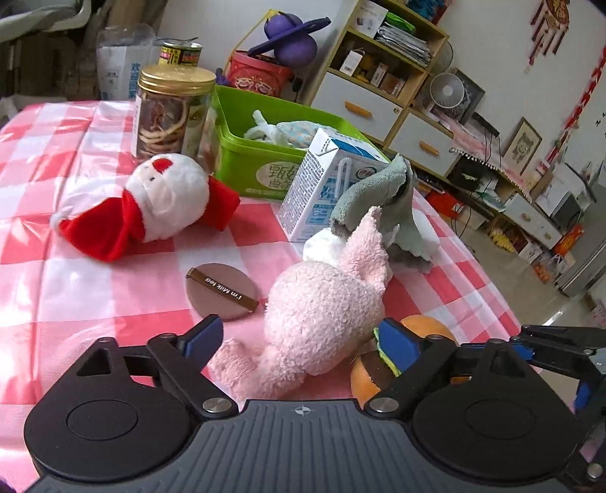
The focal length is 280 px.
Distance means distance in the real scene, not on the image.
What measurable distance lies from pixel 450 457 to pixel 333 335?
4.47 inches

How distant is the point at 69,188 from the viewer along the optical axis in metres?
0.204

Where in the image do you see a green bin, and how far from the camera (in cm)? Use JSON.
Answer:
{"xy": [265, 151], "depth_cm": 25.5}

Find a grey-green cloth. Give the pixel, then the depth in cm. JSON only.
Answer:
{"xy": [382, 197], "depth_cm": 23.8}

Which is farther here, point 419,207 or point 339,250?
point 419,207

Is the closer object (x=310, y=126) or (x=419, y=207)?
(x=310, y=126)

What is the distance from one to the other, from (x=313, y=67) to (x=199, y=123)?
3.586 ft

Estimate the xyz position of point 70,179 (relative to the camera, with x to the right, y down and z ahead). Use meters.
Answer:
(-0.241, -0.079, 0.212)

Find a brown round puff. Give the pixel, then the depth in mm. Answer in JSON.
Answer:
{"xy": [223, 290], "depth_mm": 202}

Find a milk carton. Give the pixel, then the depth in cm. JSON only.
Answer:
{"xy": [322, 189], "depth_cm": 23.8}

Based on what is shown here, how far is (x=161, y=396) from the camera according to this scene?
5.8 centimetres

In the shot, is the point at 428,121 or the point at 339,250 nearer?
the point at 339,250

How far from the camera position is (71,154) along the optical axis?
23.4 centimetres

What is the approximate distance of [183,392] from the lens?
0.064 m

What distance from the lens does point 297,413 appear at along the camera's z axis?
0.058m

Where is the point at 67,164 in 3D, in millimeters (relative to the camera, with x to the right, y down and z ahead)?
(-262, -102, 221)

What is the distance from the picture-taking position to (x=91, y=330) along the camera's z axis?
0.463ft

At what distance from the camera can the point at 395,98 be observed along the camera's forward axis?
41.64 inches

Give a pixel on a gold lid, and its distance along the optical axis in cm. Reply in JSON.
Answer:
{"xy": [177, 79], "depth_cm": 20.6}

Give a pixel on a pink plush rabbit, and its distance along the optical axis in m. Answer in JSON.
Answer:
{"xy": [322, 310], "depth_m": 0.152}

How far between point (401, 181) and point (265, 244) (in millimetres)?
138

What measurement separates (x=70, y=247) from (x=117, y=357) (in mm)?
163

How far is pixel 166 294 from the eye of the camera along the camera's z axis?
0.609 ft
